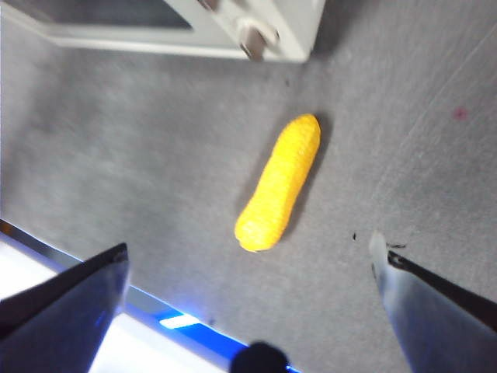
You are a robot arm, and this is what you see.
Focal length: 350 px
(1) Verify: width of the yellow corn > 0.09m? Return a boolean.
Solution: False
(2) I'd like the real length of the yellow corn, please. Round it.
Solution: 0.13m
